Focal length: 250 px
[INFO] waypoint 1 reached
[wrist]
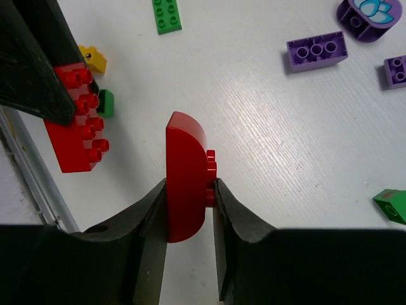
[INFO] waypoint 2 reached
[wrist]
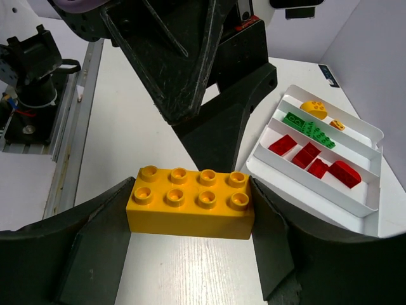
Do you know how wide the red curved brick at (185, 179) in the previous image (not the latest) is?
2.6 centimeters
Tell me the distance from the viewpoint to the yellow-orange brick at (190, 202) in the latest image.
12.4 centimeters
